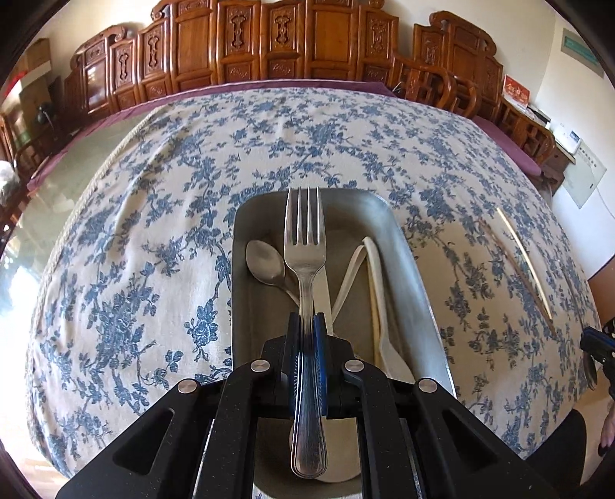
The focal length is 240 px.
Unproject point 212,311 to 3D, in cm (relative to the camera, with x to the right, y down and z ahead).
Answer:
(-7.7, 4.1, 17.9)

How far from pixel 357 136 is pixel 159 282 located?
0.358 metres

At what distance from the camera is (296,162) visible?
0.973 feet

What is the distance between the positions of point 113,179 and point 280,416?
0.429 meters

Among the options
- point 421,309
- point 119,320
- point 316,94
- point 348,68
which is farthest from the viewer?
point 348,68

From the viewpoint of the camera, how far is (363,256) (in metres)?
0.208

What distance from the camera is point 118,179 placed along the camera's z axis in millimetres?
279

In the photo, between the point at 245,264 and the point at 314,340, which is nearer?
the point at 314,340

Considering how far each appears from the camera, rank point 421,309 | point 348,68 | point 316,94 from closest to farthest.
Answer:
point 421,309 < point 316,94 < point 348,68

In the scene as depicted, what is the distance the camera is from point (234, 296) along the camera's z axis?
0.139 meters

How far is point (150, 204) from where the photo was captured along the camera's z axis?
0.247 metres

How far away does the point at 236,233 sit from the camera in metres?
0.161

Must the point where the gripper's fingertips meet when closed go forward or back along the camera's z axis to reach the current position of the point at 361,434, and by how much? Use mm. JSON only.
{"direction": "back", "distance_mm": 78}

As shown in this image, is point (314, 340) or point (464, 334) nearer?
point (314, 340)

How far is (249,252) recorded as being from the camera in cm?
19.8

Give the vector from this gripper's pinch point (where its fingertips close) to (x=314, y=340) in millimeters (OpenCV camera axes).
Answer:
(4, 2, -26)

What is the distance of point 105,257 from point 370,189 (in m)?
0.332

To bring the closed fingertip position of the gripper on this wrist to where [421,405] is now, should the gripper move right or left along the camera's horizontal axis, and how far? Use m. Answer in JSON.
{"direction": "right", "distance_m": 0.036}

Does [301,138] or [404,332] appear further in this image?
[301,138]

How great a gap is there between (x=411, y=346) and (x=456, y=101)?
1029 mm

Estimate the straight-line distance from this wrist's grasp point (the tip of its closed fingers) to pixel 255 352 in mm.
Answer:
62

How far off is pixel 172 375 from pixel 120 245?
16.6 centimetres

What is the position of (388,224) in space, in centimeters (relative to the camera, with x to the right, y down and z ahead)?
(6.6, -3.0, 18.5)

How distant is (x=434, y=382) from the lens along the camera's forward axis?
6.6 cm

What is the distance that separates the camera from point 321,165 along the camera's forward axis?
0.296 m

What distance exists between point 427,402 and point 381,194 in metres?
0.253

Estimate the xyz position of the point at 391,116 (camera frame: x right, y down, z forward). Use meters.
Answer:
(0.189, -0.323, 0.431)
